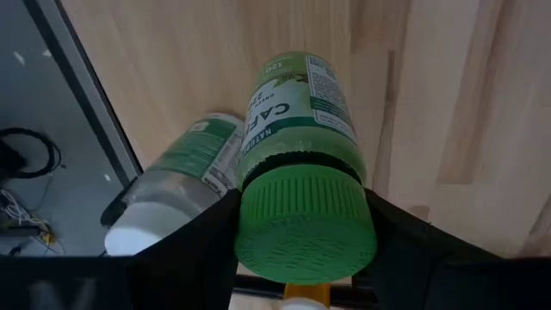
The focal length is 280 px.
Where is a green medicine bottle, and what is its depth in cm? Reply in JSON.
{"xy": [306, 241], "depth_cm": 8.1}
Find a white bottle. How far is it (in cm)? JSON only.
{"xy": [188, 179], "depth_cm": 14.6}
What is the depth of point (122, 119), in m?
0.235
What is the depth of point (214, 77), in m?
0.198
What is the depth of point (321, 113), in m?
0.108
